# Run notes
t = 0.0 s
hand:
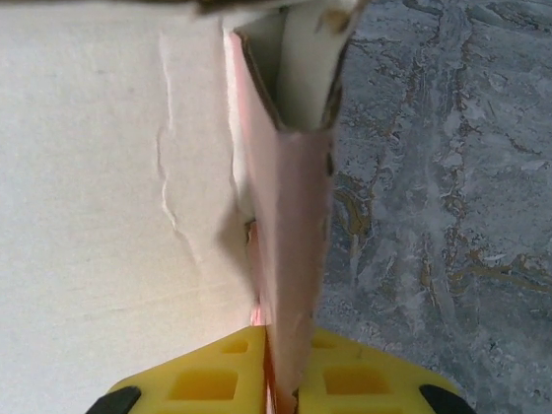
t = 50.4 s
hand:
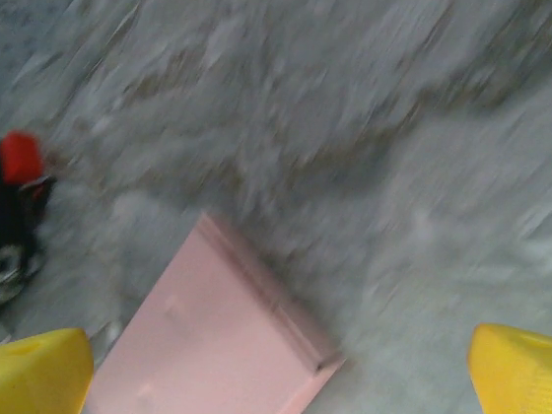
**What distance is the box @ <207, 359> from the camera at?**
10.3 inches

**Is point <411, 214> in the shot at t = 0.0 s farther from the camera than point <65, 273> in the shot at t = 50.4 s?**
nope

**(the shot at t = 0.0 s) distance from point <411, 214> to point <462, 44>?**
4.6 inches

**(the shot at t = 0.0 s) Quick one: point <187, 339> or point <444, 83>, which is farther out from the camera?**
point <444, 83>

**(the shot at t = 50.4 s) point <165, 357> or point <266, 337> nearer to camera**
point <266, 337>

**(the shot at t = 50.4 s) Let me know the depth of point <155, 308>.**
11.6 inches

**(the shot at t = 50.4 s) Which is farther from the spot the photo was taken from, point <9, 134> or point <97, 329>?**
point <9, 134>

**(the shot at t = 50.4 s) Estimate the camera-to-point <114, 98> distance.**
16.2 inches

